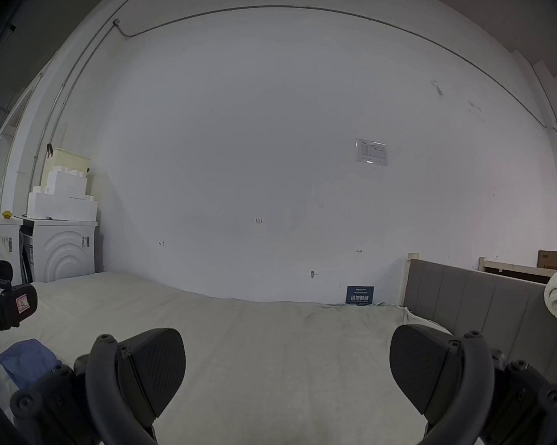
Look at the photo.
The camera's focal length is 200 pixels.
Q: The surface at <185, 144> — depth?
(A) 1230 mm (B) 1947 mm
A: (A)
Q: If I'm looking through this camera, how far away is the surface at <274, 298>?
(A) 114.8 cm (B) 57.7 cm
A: (A)
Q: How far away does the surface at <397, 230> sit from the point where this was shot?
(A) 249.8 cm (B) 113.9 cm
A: (B)
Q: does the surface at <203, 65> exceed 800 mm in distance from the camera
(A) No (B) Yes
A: (B)
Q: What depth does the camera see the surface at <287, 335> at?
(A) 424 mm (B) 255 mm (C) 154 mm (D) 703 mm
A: (D)
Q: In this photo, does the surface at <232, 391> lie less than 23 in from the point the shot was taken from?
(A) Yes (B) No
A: (A)
